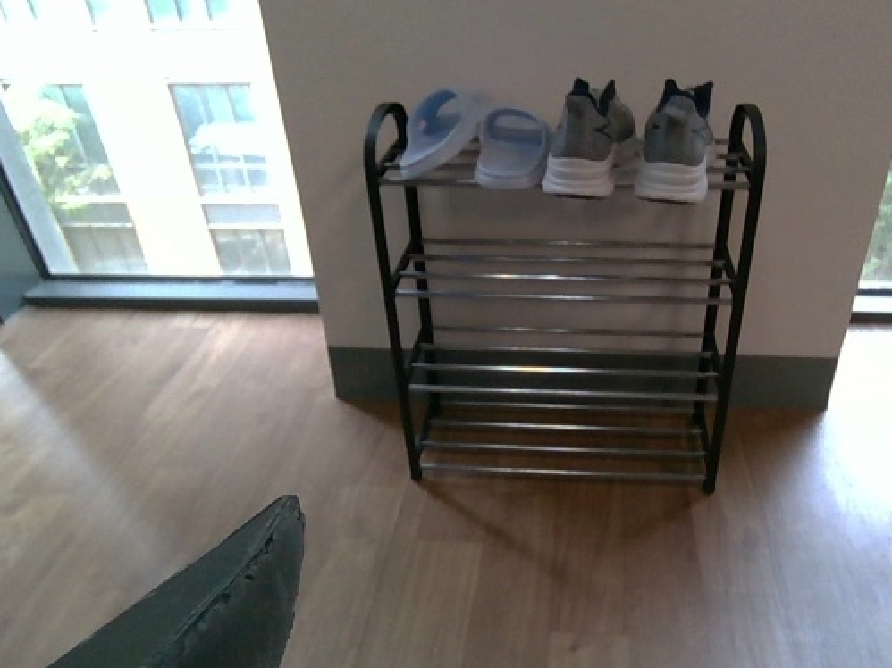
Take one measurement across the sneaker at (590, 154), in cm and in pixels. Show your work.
True span ≈ 14.3 cm
Edges: (582, 194), (607, 83)
Span in the image = √((607 − 582)² + (194 − 83)²) = 114 px
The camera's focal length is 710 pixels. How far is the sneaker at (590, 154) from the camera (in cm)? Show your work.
Depth = focal length × true span / span in the image = 710 × 14.3 / 114 = 89.1 cm
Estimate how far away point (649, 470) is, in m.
1.16
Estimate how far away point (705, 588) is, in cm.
96.6
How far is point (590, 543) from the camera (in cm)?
102.8
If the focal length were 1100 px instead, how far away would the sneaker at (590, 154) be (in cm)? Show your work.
Depth = focal length × true span / span in the image = 1100 × 14.3 / 114 = 138.0 cm
